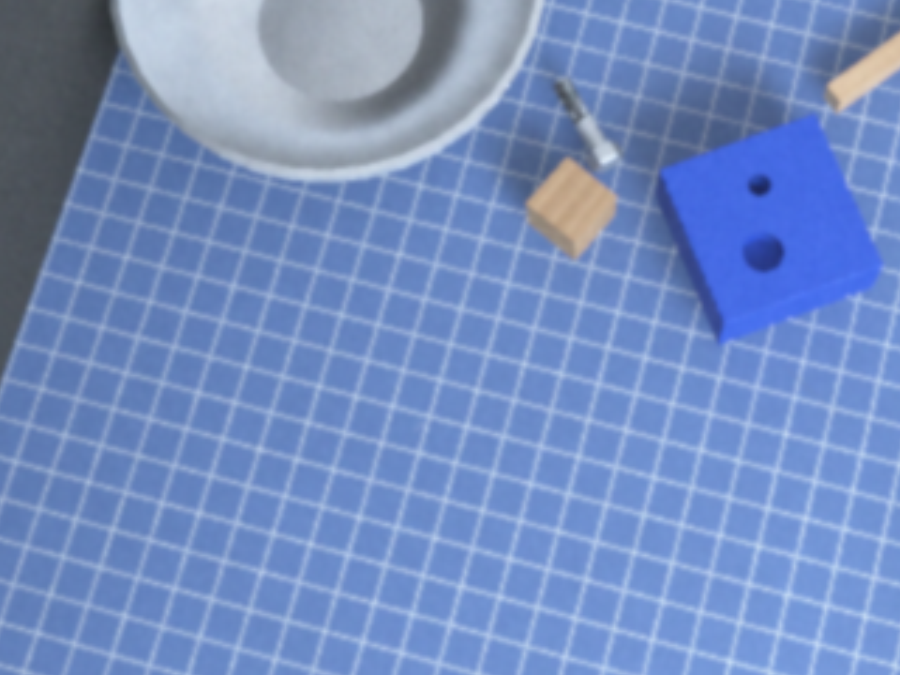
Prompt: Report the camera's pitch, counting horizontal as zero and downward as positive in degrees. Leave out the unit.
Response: 75

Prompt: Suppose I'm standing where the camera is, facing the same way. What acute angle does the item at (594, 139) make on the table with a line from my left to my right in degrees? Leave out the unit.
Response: 62

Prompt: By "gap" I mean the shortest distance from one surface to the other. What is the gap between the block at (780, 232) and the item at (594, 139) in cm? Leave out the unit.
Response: 2

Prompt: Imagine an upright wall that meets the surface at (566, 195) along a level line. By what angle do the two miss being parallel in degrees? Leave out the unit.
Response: 90

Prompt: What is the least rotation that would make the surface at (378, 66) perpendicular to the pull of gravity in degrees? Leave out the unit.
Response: 0

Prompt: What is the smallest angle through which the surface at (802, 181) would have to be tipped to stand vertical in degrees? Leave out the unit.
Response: 90

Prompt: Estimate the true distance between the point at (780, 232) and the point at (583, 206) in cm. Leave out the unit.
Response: 7

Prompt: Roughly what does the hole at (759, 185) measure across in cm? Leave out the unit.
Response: 1

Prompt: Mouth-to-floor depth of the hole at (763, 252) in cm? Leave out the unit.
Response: 1

